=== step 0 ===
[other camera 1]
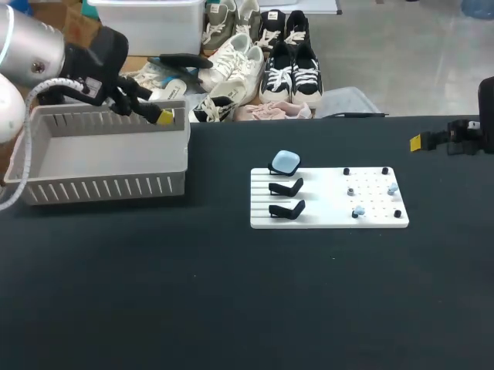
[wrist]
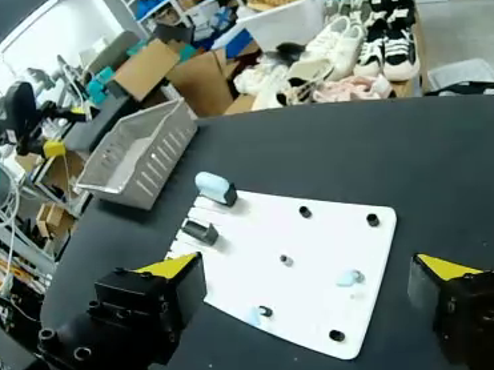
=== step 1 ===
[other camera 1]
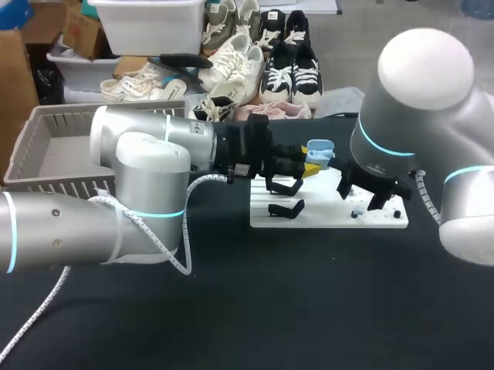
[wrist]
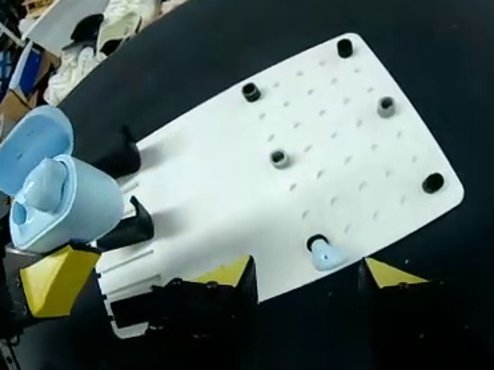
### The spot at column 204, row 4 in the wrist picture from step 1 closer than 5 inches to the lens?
No.

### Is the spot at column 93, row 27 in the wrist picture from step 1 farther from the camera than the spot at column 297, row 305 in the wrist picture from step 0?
Yes.

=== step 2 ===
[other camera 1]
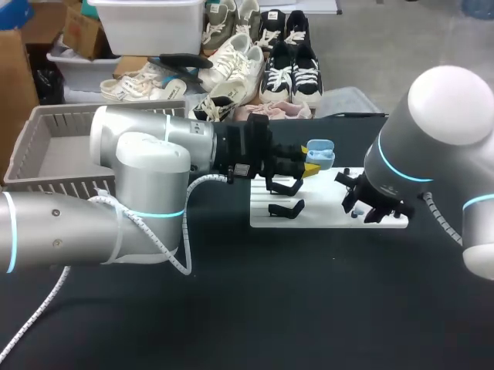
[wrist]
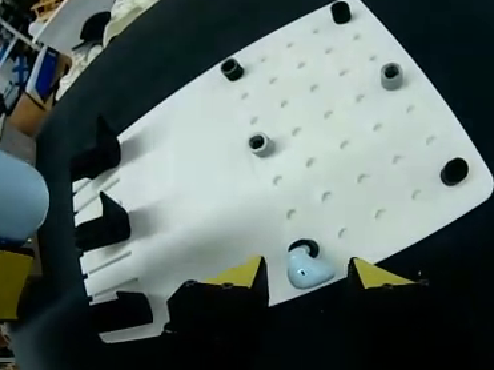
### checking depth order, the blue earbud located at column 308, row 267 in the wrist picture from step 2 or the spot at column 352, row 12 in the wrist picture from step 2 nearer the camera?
blue earbud located at column 308, row 267 in the wrist picture from step 2

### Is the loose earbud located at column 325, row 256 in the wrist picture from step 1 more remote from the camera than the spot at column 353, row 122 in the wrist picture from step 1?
No.

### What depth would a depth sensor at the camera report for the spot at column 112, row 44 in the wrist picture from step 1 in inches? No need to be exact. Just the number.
23

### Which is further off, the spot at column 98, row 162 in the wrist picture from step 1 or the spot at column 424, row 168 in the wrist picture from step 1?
spot at column 98, row 162 in the wrist picture from step 1

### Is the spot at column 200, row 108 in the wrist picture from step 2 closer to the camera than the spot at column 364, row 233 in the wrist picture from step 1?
No.

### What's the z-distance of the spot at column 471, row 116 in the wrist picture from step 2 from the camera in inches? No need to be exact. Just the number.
4

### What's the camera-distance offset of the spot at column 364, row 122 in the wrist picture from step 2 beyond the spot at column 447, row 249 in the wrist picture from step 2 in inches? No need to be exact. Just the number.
1

